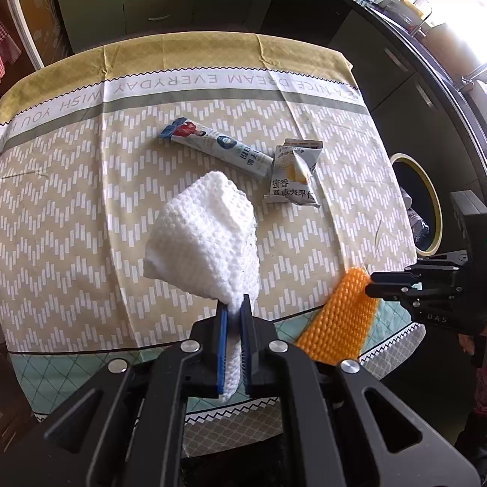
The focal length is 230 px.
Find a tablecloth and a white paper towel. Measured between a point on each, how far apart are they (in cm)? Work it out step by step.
Tablecloth: pixel (58, 232), depth ~ 19.5 cm
White paper towel: pixel (204, 240), depth ~ 11.3 cm
Gap in the image plane ~ 17.2 cm
Depth gap = 19.5 - 11.3 = 8.2 cm
Straight-line distance = sqrt(gap in the image plane**2 + depth gap**2) = sqrt(17.2**2 + 8.2**2) = 19.1 cm
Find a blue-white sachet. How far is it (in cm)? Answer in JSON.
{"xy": [215, 146], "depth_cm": 21.6}
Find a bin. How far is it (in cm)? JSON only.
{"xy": [421, 210], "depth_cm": 43.4}
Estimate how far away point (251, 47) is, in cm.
26.9
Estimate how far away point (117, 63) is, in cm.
23.0
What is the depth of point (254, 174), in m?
0.229
